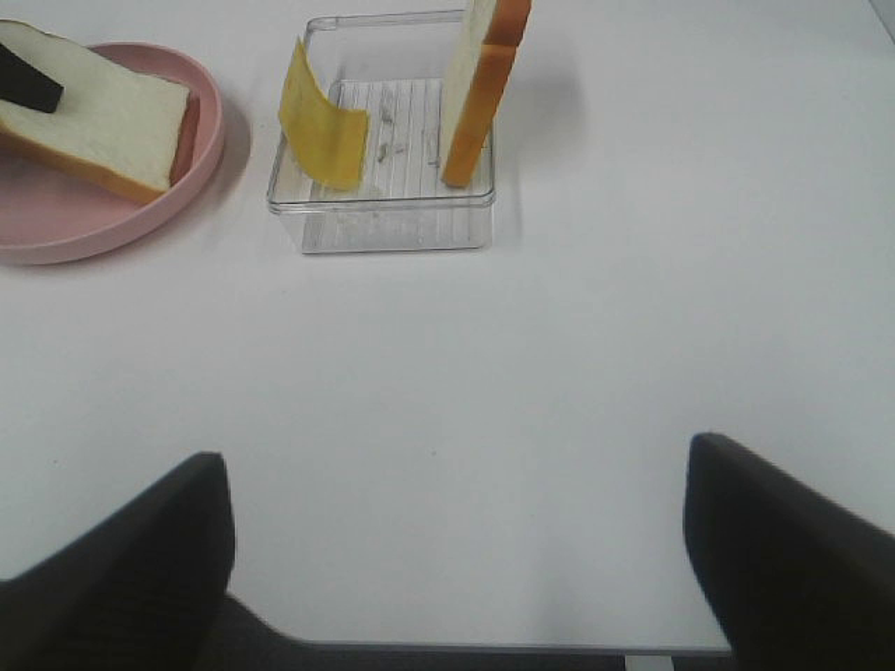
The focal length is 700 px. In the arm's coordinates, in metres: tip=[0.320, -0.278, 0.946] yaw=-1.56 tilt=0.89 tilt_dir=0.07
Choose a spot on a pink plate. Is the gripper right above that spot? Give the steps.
Pink plate: pixel (58, 217)
Where the gripper would land: (471, 629)
Gap right in the picture ≈ -0.270 m
Gap up in the picture ≈ 0.260 m
Picture right, in the arm's axes = (cos(yaw), sin(yaw)) = (cos(-1.56), sin(-1.56)) = (0.011, -1.000)
Picture up, in the arm's axes = (-sin(yaw), cos(yaw)) = (1.000, 0.011)
Move = gap right × picture right + gap up × picture up = -0.270 × (0.011, -1.000) + 0.260 × (1.000, 0.011) = (0.257, 0.273) m
New position = tip + move = (0.320, -0.278) + (0.257, 0.273) = (0.577, -0.005) m
Distance to move = √(0.257² + 0.273²) = 0.375 m
Lined up (within 0.02 m)? 0.375 ≥ 0.02, so no
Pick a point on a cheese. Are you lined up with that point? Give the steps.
Cheese: pixel (325, 133)
Where the gripper would land: (471, 629)
Gap right in the picture ≈ -0.093 m
Gap up in the picture ≈ 0.317 m
Picture right, in the arm's axes = (cos(yaw), sin(yaw)) = (cos(-1.56), sin(-1.56)) = (0.011, -1.000)
Picture up, in the arm's axes = (-sin(yaw), cos(yaw)) = (1.000, 0.011)
Move = gap right × picture right + gap up × picture up = -0.093 × (0.011, -1.000) + 0.317 × (1.000, 0.011) = (0.316, 0.096) m
New position = tip + move = (0.320, -0.278) + (0.316, 0.096) = (0.636, -0.182) m
Distance to move = √(0.316² + 0.096²) = 0.330 m
Lined up (within 0.02 m)? 0.330 ≥ 0.02, so no
